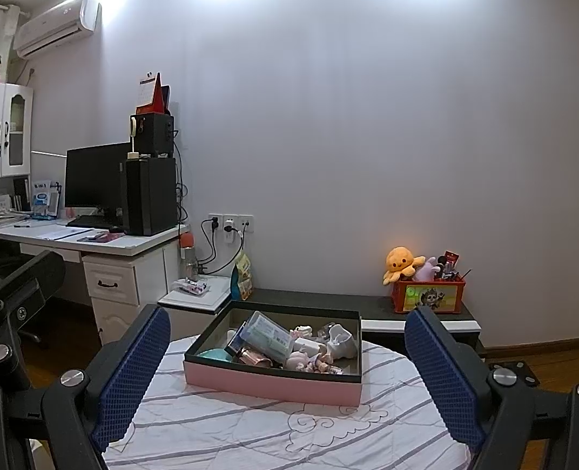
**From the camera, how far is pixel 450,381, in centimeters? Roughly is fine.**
8 centimeters

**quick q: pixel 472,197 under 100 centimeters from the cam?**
no

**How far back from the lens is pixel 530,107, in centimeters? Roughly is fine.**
130 centimeters

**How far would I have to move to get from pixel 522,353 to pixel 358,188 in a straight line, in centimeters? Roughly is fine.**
140 centimeters

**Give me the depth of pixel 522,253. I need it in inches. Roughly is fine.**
57 inches

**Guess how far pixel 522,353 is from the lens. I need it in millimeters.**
1531 millimeters

